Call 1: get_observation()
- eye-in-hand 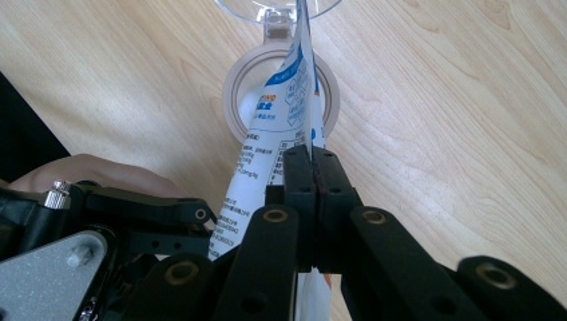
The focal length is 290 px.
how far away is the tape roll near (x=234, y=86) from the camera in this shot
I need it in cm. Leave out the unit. 19.3
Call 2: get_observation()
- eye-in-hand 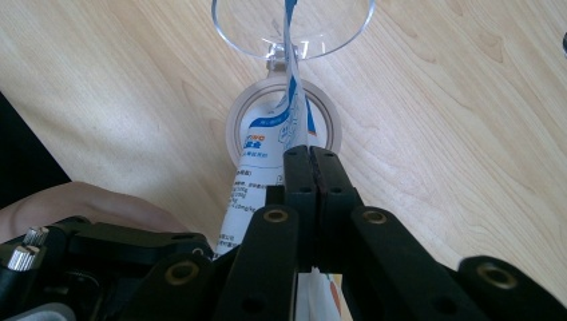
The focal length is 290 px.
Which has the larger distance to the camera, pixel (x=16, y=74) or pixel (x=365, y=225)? pixel (x=16, y=74)
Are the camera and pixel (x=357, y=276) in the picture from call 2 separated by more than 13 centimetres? No.
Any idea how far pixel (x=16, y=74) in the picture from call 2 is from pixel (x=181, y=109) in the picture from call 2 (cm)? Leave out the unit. 15.4
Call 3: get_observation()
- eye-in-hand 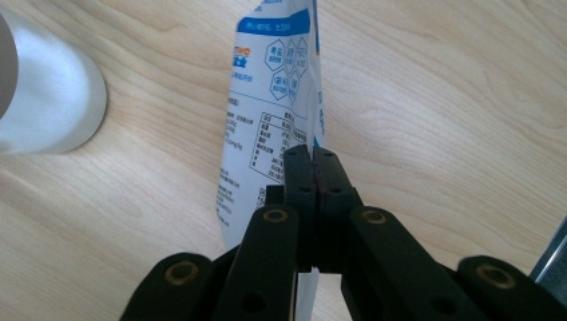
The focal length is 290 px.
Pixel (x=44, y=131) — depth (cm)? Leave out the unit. 16.4
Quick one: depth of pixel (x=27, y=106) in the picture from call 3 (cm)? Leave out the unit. 14.2
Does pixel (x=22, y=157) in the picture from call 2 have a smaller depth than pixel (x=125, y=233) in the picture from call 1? No.
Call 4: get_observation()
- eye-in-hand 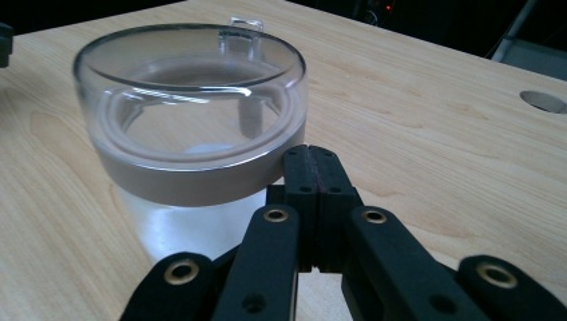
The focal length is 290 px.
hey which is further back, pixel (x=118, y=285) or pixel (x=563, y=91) pixel (x=563, y=91)
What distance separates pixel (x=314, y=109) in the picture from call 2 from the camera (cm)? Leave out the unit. 20.0
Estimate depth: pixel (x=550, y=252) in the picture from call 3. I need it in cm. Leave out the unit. 22.6
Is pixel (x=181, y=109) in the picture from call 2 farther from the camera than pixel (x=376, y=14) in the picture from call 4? No.
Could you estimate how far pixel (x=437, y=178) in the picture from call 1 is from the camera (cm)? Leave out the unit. 29.4
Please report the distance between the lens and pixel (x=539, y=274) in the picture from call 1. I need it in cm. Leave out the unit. 29.8
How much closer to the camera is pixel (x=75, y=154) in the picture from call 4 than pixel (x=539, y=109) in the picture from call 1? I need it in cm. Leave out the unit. 8.8
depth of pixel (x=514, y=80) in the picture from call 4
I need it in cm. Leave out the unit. 35.7
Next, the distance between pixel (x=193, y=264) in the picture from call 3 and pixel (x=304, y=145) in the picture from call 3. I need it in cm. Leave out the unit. 8.4
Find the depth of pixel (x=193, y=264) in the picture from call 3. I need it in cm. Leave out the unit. 6.0
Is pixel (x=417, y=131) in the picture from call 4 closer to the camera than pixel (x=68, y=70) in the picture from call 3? No.
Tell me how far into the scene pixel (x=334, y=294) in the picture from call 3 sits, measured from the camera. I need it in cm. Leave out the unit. 21.7
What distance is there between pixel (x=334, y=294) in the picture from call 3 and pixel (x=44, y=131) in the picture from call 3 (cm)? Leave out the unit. 21.7
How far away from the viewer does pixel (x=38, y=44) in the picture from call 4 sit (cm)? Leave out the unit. 34.8
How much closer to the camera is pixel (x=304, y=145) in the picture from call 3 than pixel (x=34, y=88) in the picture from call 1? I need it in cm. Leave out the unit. 14.2
